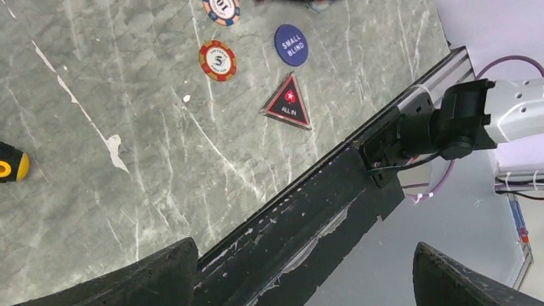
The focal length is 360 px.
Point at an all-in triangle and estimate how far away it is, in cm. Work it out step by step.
Pixel: (284, 108)
Endpoints: (276, 91), (308, 115)
Size in the image = √((308 - 276)² + (115 - 91)²) = 40 px
True size ≈ 4.9 cm
Depth = focal length · true size / size in the image = 360 · 4.9 / 40 = 44.1 cm
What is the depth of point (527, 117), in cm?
40.2
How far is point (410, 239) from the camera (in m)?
0.575
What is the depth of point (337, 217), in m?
0.471
